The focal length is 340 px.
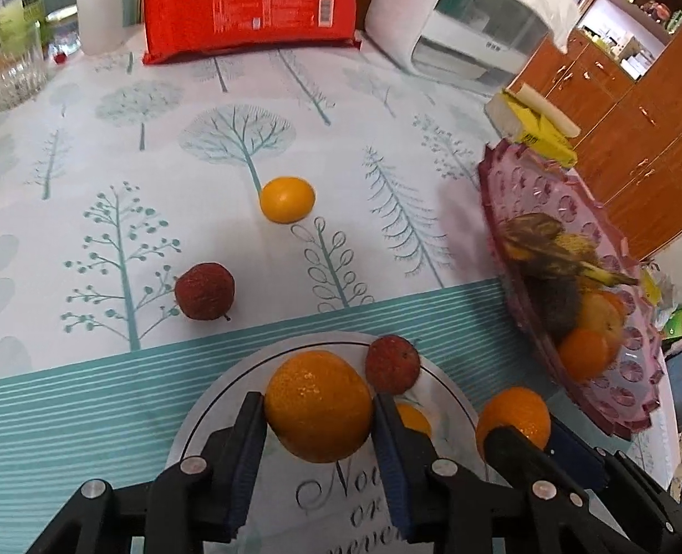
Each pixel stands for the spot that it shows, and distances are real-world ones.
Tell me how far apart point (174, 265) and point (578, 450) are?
243 mm

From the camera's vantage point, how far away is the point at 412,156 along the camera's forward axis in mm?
317

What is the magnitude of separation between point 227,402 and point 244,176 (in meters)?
0.160

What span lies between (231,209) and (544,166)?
30.2 cm

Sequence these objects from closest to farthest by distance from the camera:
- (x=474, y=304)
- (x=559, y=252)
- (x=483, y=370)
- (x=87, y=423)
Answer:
(x=87, y=423) → (x=559, y=252) → (x=483, y=370) → (x=474, y=304)

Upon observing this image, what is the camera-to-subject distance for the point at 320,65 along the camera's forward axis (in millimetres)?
367

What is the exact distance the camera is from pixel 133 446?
0.132 metres

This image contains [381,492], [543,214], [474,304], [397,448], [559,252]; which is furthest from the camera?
[543,214]

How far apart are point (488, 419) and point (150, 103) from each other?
13.79 inches

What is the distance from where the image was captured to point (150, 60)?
279mm

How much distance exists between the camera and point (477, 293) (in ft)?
0.839

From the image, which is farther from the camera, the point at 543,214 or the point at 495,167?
the point at 543,214

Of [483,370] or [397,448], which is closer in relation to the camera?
[397,448]

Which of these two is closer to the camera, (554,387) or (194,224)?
(194,224)

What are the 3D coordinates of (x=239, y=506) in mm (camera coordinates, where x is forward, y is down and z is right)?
(68, 56, -24)

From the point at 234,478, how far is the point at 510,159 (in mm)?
315

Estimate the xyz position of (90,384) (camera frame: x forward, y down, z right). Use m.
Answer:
(0.137, 0.053, -0.132)

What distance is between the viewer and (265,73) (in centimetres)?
32.3

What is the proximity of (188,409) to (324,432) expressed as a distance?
9.2cm

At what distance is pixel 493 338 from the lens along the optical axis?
24.0cm

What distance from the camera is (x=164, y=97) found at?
261mm

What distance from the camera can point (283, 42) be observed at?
38.0cm

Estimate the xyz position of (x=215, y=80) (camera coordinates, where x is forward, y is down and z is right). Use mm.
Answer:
(293, -207, -123)
